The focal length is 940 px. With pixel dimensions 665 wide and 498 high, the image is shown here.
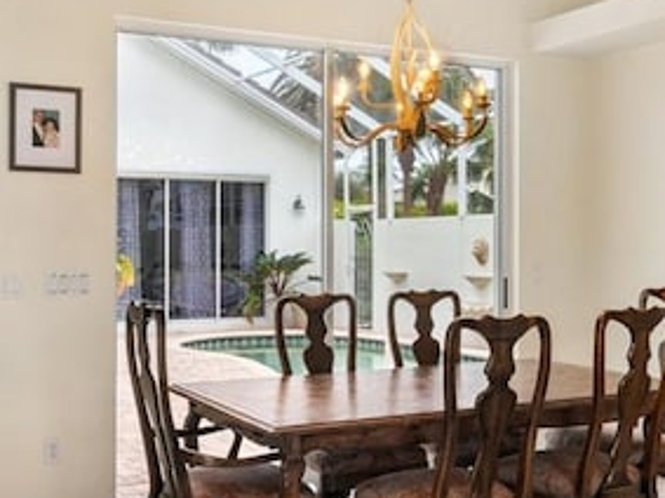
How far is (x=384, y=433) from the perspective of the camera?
3057 millimetres

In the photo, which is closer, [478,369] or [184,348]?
[478,369]

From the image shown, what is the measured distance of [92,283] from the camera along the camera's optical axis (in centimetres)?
447

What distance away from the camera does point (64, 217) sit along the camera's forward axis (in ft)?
14.4

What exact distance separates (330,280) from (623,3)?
2.18m

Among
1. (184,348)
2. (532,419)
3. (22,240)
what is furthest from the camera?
(184,348)

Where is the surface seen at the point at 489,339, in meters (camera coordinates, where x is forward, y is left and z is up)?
(2.78, -0.46, -0.27)

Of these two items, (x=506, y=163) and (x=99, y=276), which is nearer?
(x=99, y=276)

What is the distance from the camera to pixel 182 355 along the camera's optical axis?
21.3ft

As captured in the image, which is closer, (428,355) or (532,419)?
(532,419)

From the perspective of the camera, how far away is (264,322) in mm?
5822

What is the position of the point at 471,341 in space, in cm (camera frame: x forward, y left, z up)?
(573, -84, -56)

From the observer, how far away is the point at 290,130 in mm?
5489

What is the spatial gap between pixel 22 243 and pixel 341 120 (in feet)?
5.59

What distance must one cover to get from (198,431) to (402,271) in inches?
87.5

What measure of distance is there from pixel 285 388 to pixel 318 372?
58 cm

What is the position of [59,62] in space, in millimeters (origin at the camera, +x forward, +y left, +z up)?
(4375, 1274, 873)

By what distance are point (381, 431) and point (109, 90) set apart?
233 centimetres

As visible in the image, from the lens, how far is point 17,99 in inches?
168

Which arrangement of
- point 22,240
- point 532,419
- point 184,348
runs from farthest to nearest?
point 184,348, point 22,240, point 532,419

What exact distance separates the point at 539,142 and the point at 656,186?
731 millimetres

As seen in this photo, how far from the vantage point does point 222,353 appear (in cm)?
648

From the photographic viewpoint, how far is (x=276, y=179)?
5614mm
